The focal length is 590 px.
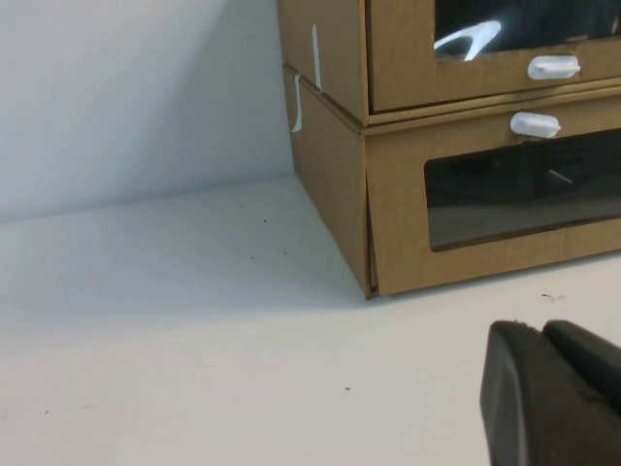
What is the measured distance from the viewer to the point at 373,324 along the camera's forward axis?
0.428 meters

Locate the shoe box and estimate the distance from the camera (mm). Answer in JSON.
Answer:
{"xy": [398, 58], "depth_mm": 364}

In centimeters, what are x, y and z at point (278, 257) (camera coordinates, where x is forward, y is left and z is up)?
(53.3, 2.3, -1.6)

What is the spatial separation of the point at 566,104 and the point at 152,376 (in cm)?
33.7

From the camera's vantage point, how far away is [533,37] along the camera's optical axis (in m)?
0.403

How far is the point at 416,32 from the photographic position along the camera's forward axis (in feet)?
1.178

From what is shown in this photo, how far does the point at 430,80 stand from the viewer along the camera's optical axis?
37.4 cm

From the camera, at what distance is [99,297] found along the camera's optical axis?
0.499 meters

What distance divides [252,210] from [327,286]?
0.186 m

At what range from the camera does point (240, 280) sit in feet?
1.652

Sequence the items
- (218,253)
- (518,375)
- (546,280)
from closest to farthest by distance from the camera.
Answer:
(518,375) < (546,280) < (218,253)

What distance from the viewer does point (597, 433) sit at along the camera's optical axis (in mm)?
78

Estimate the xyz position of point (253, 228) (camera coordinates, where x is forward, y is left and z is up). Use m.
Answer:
(0.593, 0.051, 0.012)

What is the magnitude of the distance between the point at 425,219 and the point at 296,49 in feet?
0.758

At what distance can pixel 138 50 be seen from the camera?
621mm

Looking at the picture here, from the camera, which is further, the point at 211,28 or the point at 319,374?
the point at 211,28

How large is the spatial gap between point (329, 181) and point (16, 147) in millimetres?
359

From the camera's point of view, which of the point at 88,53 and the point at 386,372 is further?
the point at 88,53
